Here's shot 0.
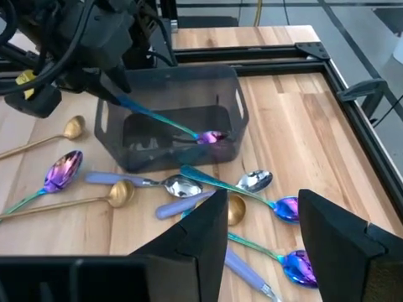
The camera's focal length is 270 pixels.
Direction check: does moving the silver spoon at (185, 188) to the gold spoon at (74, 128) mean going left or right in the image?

left

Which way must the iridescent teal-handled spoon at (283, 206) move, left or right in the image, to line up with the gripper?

left

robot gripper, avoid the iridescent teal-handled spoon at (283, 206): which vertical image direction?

up

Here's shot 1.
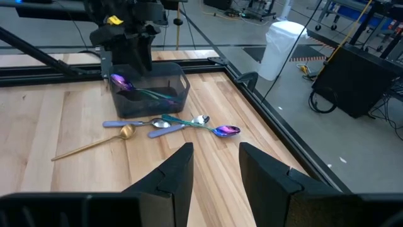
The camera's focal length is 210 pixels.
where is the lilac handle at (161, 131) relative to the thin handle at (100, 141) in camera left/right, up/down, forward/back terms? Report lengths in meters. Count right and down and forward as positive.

0.130, -0.019, 0.050

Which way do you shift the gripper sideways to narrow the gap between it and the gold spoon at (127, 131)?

left

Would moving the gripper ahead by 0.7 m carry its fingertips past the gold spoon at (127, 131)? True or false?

True.

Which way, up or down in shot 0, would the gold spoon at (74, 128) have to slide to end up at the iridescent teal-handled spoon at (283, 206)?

down

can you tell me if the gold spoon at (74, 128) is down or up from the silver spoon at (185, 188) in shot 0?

up

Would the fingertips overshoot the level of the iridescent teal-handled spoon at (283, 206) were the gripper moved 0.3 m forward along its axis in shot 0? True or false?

True.

